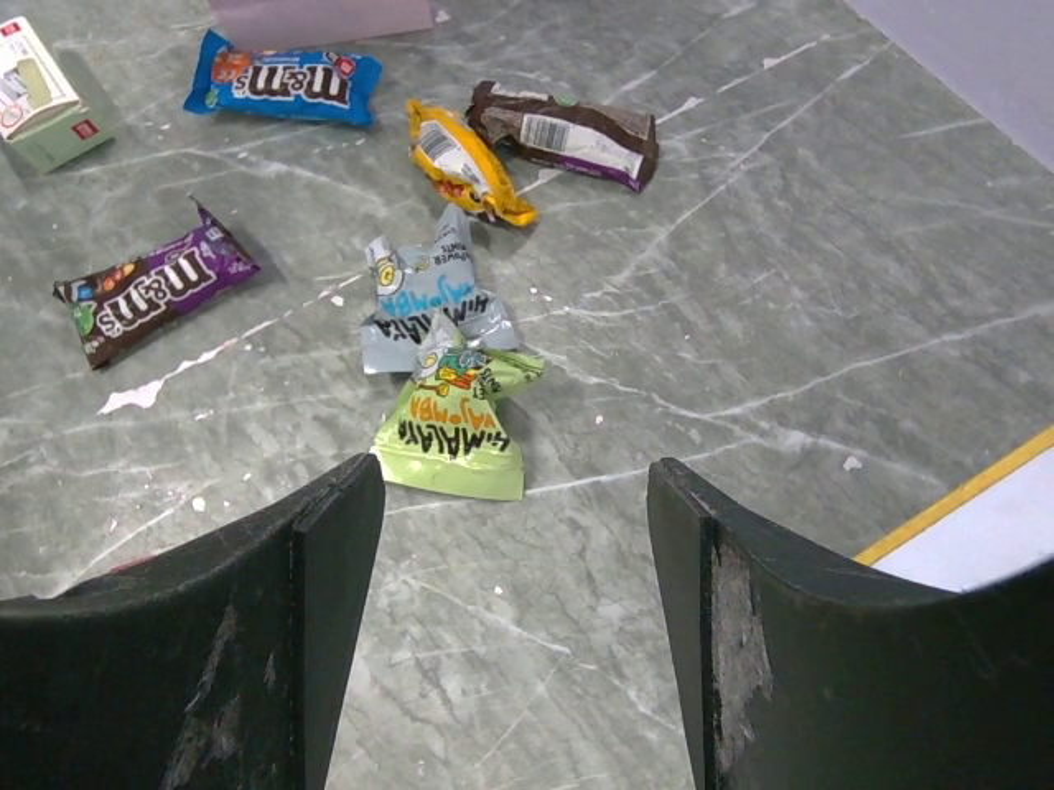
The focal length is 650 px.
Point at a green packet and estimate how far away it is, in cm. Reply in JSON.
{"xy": [445, 443], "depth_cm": 35.1}
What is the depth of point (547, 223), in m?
0.422
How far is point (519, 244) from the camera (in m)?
0.415
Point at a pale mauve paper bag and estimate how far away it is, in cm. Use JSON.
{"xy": [305, 28], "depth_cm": 47.8}
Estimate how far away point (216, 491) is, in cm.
35.6
